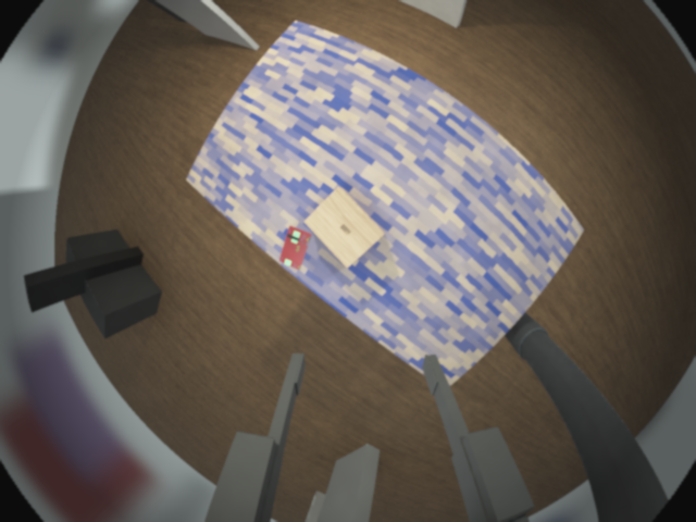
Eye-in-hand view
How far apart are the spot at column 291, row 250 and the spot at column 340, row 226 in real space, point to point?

5.3 in

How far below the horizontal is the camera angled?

74 degrees

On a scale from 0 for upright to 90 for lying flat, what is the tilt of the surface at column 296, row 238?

90 degrees

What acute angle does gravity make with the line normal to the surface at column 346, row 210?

0 degrees

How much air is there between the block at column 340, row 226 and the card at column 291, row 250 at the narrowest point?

0.7 in

